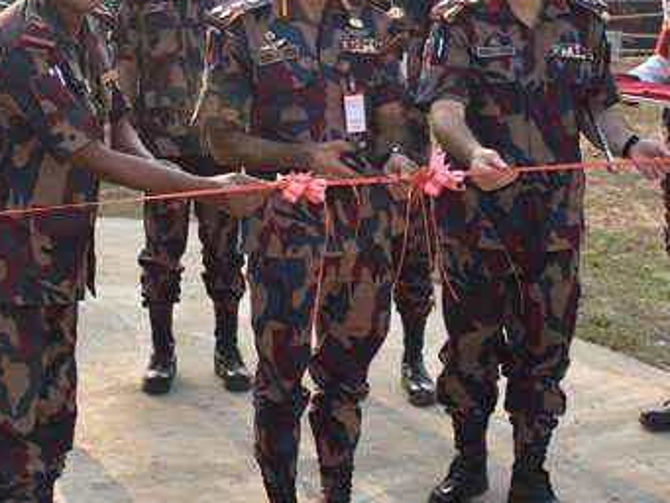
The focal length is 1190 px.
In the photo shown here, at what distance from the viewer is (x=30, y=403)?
3.61m

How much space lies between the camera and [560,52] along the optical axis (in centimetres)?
423

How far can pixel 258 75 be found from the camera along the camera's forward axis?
3.78 meters

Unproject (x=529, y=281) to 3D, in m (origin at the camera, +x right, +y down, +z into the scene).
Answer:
(0.68, 0.11, 4.27)

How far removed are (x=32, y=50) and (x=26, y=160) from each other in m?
0.37

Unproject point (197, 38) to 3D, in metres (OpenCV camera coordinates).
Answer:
(-0.68, -1.06, 5.85)

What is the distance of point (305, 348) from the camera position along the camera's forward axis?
3.82m

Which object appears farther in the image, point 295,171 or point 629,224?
point 629,224

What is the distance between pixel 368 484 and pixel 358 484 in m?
0.04

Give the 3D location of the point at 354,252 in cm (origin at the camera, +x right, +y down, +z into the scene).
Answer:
(6, 0, 381)

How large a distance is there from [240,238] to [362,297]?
440mm

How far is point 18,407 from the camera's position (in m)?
3.60

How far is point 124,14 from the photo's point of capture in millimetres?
5837

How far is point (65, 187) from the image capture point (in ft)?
11.7

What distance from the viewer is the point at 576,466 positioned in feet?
15.7

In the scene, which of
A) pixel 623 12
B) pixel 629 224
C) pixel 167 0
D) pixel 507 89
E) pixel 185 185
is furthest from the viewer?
pixel 623 12

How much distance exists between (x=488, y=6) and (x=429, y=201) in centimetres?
73

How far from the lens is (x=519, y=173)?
412 cm

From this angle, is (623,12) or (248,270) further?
(623,12)

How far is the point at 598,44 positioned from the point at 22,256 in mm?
2194

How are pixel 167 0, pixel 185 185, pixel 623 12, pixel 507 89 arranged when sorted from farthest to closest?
pixel 623 12 > pixel 167 0 > pixel 507 89 > pixel 185 185

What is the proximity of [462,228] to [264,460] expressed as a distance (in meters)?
1.10

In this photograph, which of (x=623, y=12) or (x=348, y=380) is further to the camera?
(x=623, y=12)
